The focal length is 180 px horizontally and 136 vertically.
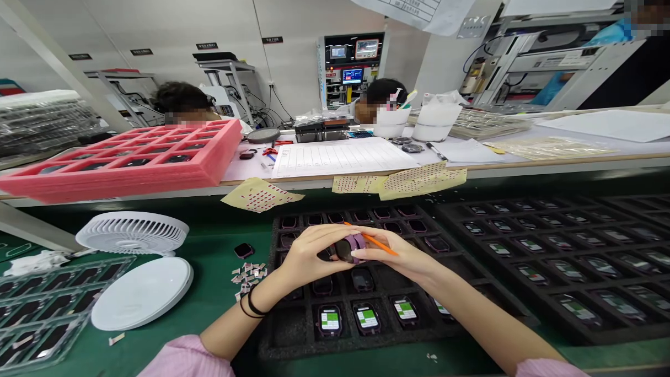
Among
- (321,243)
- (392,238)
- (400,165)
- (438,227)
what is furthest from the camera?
(438,227)

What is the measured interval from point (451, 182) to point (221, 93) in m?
2.432

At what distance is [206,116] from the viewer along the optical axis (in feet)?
3.004

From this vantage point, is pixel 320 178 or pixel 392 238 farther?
pixel 320 178

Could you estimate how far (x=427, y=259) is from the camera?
0.234 meters

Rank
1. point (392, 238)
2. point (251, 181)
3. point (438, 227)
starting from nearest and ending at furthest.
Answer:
point (392, 238)
point (251, 181)
point (438, 227)

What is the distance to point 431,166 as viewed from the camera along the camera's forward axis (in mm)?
379

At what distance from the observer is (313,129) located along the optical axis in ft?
1.726

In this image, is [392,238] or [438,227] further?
[438,227]

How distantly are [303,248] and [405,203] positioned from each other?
1.511 ft

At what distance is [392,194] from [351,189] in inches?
4.15

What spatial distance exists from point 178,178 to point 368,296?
1.443 feet

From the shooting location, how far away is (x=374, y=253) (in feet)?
0.745

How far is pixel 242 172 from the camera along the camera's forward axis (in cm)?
36.9

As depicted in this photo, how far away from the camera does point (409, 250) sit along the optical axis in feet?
0.777

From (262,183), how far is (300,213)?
0.704 feet

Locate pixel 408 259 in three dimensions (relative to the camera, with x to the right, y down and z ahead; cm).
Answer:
(8.7, 11.4, 22.5)

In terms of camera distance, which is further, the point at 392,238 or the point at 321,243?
the point at 392,238

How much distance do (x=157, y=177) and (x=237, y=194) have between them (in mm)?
143

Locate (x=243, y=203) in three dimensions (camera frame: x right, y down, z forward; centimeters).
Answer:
(-21.9, 4.8, 39.8)

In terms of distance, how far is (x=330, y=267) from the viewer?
236 mm

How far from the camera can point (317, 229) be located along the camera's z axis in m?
0.254

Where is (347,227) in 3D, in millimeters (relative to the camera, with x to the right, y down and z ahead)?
(16, 74, 255)
